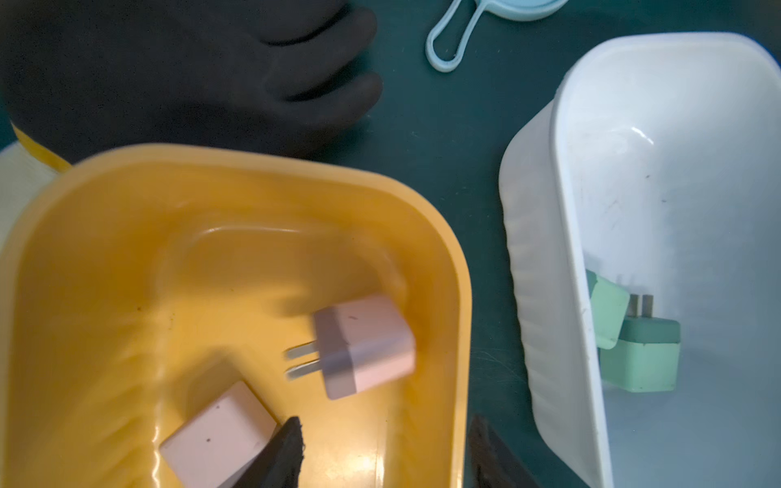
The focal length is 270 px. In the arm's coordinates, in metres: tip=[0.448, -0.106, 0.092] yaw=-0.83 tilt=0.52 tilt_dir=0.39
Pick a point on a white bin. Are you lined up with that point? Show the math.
White bin: pixel (641, 173)
Where the gripper would land: (373, 380)
Offset right in the picture ≈ 0.209 m
Offset up in the picture ≈ 0.113 m
Picture right, in the arm's axes = (cos(yaw), sin(yaw)) = (cos(-0.83), sin(-0.83)) = (0.675, -0.738)
Picture up, in the arm's axes = (-sin(yaw), cos(yaw)) = (0.738, 0.675)
Move = offset right × picture right + offset up × picture up = 0.209 × (0.675, -0.738) + 0.113 × (0.738, 0.675) = (0.224, -0.078) m
Goal = tip + move = (0.448, -0.106) + (0.224, -0.078) = (0.672, -0.184) m
Length of the move = √(0.224² + (-0.078)²) = 0.237 m
Lined up (within 0.02 m)? 0.237 ≥ 0.02, so no
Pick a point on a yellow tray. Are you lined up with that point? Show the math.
Yellow tray: pixel (175, 258)
Where the gripper would land: (373, 380)
Offset right in the picture ≈ -0.101 m
Offset up in the picture ≈ 0.054 m
Picture right, in the arm's axes = (cos(yaw), sin(yaw)) = (cos(-0.83), sin(-0.83)) = (0.675, -0.738)
Picture up, in the arm's axes = (-sin(yaw), cos(yaw)) = (0.738, 0.675)
Move = offset right × picture right + offset up × picture up = -0.101 × (0.675, -0.738) + 0.054 × (0.738, 0.675) = (-0.028, 0.111) m
Goal = tip + move = (0.448, -0.106) + (-0.028, 0.111) = (0.420, 0.005) m
Length of the move = √((-0.028)² + 0.111²) = 0.114 m
Lined up (within 0.02 m)? 0.114 ≥ 0.02, so no
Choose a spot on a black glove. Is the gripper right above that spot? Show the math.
Black glove: pixel (118, 72)
Where the gripper would land: (373, 380)
Offset right in the picture ≈ -0.111 m
Offset up in the picture ≈ 0.130 m
Picture right, in the arm's axes = (cos(yaw), sin(yaw)) = (cos(-0.83), sin(-0.83)) = (0.675, -0.738)
Picture up, in the arm's axes = (-sin(yaw), cos(yaw)) = (0.738, 0.675)
Move = offset right × picture right + offset up × picture up = -0.111 × (0.675, -0.738) + 0.130 × (0.738, 0.675) = (0.021, 0.170) m
Goal = tip + move = (0.448, -0.106) + (0.021, 0.170) = (0.469, 0.064) m
Length of the move = √(0.021² + 0.170²) = 0.171 m
Lined up (within 0.02 m)? 0.171 ≥ 0.02, so no
